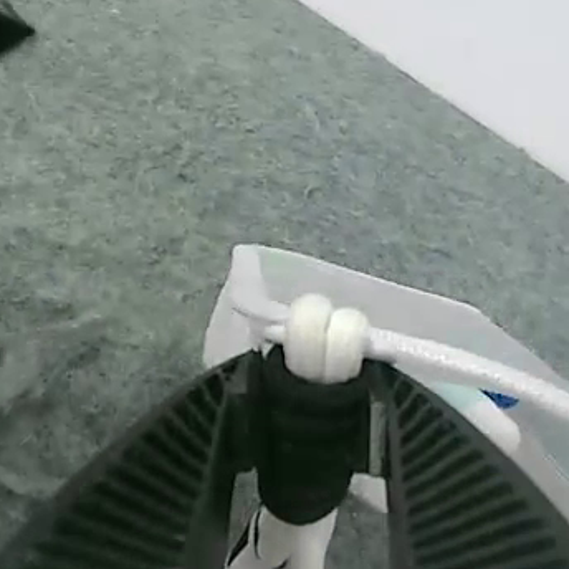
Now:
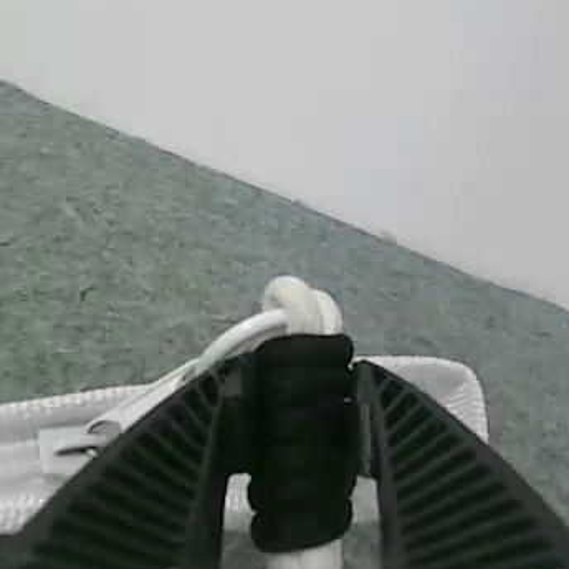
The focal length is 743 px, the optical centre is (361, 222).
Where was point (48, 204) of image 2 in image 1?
[291, 101]
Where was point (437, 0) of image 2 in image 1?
out of view
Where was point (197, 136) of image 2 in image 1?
[435, 62]
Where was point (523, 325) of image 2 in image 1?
out of view
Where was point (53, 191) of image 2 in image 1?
[297, 89]
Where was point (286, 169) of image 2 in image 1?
[516, 113]
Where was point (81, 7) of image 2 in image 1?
out of view
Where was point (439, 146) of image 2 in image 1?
out of view
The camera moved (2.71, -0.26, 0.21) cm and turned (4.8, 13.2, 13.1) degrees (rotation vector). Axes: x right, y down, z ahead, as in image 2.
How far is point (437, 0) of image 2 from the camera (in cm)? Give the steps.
Match in image 1: out of view, so can't triangulate
Estimated depth ~ 49.6 cm
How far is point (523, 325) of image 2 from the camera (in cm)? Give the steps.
Match in image 1: out of view, so can't triangulate
Estimated depth ~ 52.9 cm
